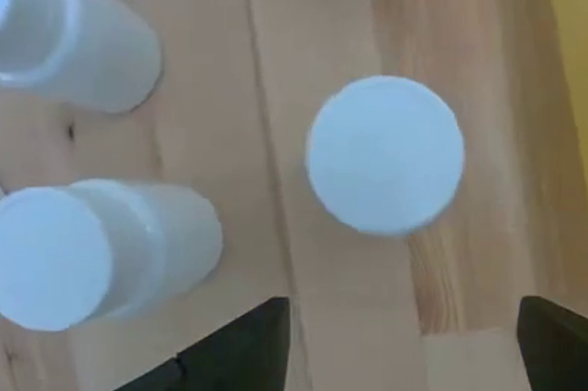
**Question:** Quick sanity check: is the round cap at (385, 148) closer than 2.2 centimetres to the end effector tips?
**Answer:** no

